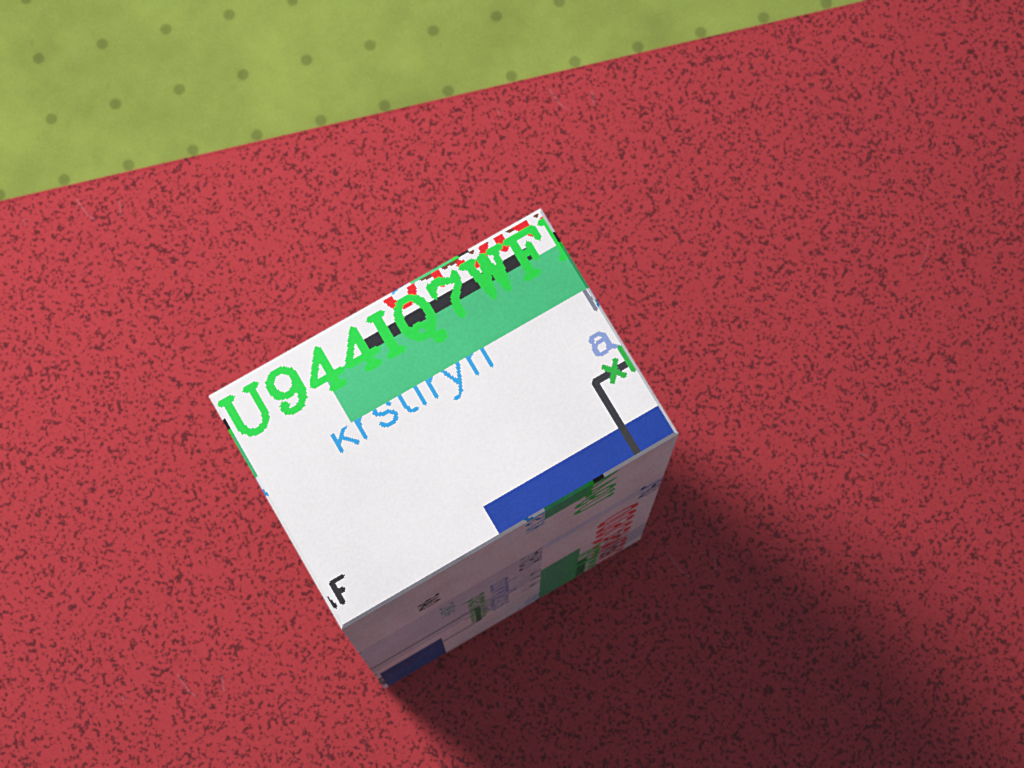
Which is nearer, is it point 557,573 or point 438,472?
point 438,472

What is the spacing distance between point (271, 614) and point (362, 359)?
0.189m

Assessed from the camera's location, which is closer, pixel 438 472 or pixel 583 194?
pixel 438 472

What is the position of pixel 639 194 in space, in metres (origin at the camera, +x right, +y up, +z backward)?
(0.041, 0.061, -0.754)

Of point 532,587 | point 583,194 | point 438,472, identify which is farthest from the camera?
point 583,194

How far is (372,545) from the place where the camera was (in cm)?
55.0

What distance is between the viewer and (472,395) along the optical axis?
557 mm

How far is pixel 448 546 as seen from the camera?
21.63 inches

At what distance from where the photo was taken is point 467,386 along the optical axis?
55.7 centimetres

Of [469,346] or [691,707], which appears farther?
[691,707]

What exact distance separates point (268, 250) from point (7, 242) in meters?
0.084

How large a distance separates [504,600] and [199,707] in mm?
110

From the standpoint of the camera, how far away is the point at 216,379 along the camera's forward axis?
2.435 feet

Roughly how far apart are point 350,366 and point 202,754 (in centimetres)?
20.6

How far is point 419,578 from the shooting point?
0.548 m

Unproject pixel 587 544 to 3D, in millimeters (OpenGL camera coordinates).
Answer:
(22, -46, -664)

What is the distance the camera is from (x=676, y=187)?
75.5 cm

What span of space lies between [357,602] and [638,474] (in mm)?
82

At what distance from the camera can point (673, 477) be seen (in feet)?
2.412

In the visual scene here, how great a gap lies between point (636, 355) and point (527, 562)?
0.447ft

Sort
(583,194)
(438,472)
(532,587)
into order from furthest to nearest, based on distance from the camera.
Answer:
(583,194) → (532,587) → (438,472)

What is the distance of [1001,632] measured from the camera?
2.378ft

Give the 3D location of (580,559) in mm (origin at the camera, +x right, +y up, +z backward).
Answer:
(20, -52, -689)
